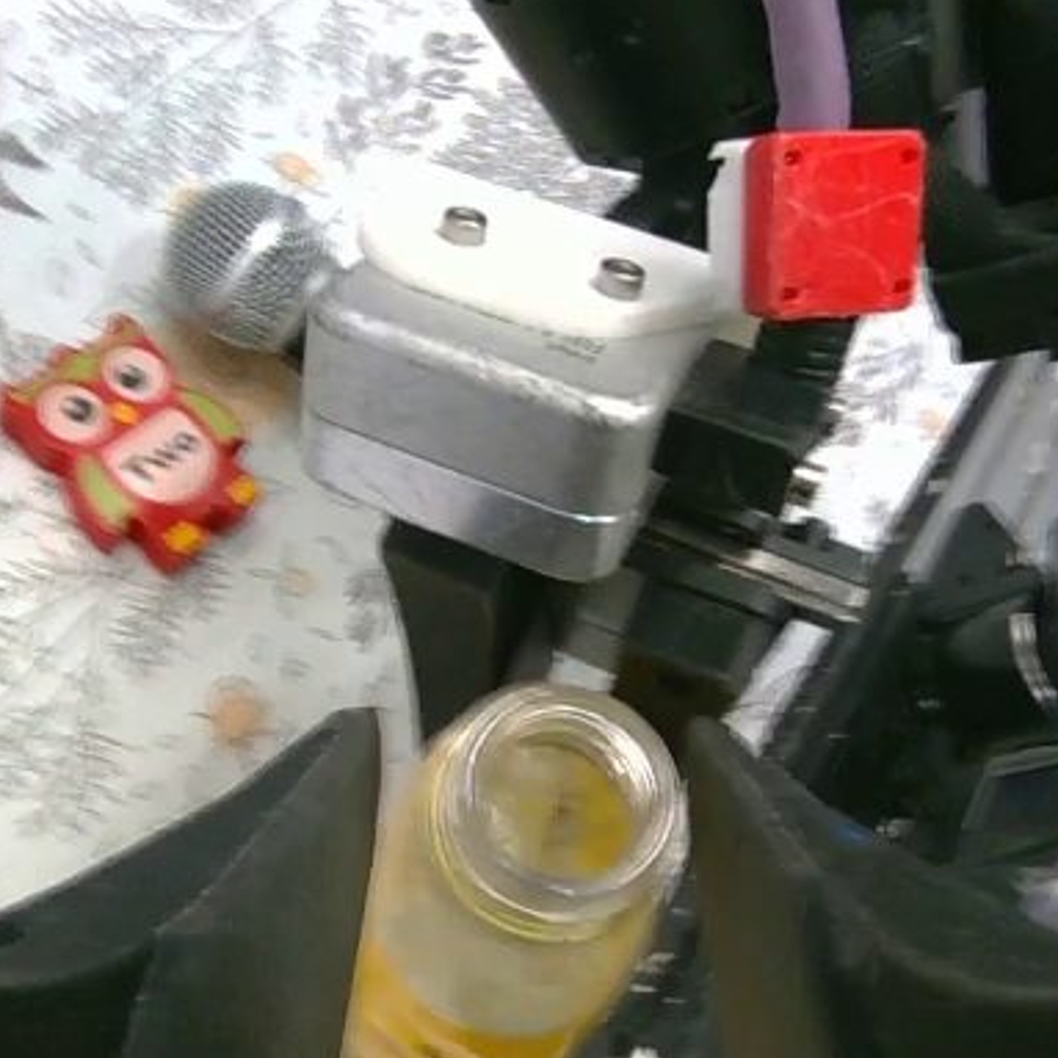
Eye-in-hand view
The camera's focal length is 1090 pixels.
If a box is put right beside the yellow bottle @ x=529, y=863 on its left-hand side in the picture, is it horizontally closer to the red owl block @ x=142, y=451 than the yellow bottle @ x=529, y=863 is?
yes

If the red owl block @ x=142, y=451 were put where the yellow bottle @ x=529, y=863 is and the yellow bottle @ x=529, y=863 where the red owl block @ x=142, y=451 is, would the yellow bottle @ x=529, y=863 be moving away from the camera?
yes

Which side border of the image, right or left, has more space between it and the red owl block @ x=142, y=451?
right

Leaving out the nearer of the yellow bottle @ x=529, y=863 and the red owl block @ x=142, y=451 to the camera, is the yellow bottle @ x=529, y=863 the one left?
no

